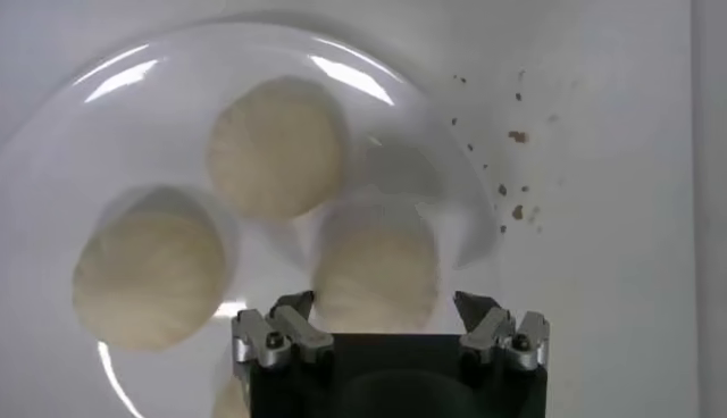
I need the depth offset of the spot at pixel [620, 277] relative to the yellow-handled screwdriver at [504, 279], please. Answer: I'd need a view that shows the yellow-handled screwdriver, and this one doesn't.
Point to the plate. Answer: [67, 136]
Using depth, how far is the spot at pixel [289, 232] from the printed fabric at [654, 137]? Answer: This photo doesn't show any printed fabric.
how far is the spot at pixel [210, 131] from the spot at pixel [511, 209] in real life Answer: roughly 8.1 inches
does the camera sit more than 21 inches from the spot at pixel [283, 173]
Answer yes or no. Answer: No.
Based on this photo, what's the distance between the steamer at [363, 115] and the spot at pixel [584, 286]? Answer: The camera can't see the steamer from here.
